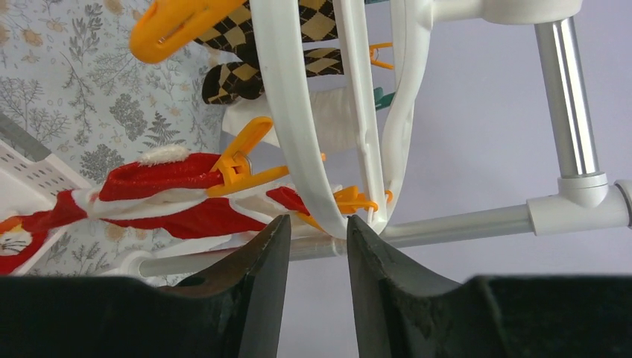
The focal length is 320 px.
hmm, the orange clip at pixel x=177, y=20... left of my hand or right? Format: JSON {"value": "left"}
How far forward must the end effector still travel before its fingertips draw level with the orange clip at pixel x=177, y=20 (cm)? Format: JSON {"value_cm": 5}
